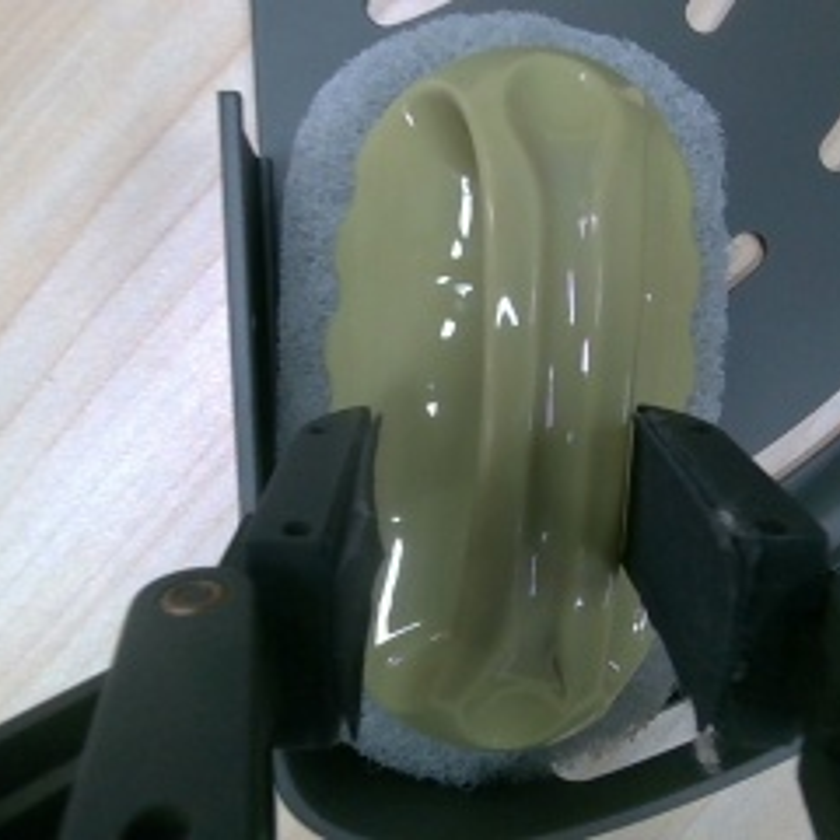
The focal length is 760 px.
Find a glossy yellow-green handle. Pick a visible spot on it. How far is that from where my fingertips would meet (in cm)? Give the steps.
Where the fingertips would meet: at (495, 470), depth ≈ 11.4 cm
Glossy yellow-green handle: at (519, 253), depth ≈ 9.7 cm
Forward = object depth - fingertip depth = 9.7 - 11.4 = -1.7 cm
Right of the fingertips ≈ 0.2 cm
Down from the fingertips ≈ -2.9 cm
Straight-line distance = √(forward² + right² + down²) = √((-1.7)² + 0.2² + (-2.9)²) = 3.4 cm
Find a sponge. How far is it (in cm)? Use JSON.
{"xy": [411, 54], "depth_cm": 13.2}
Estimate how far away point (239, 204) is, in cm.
11.2
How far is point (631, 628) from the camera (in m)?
0.11
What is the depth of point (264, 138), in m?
0.15
